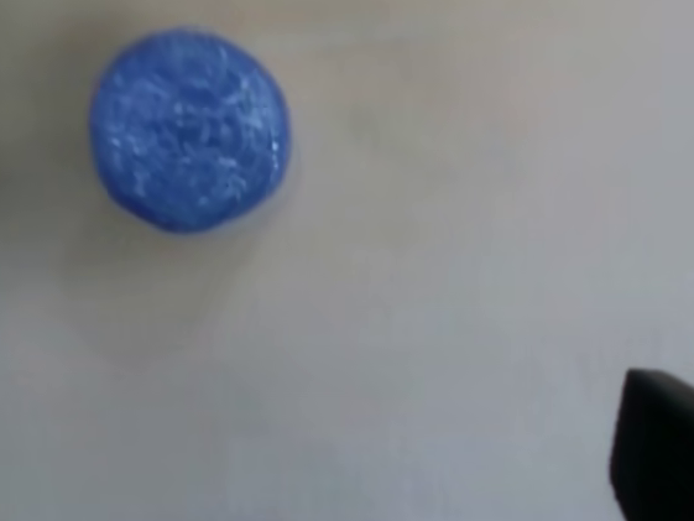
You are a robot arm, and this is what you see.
real distance pixel column 655, row 314 to pixel column 645, row 94:
8.0 cm
pixel column 645, row 94 distance from lens:
27.5 cm
direct distance pixel column 664, row 53–pixel column 107, row 264:
21.3 cm
pixel column 246, row 274 depth estimate:
27.2 cm
pixel column 55, row 19 depth from viewpoint:
26.4 cm
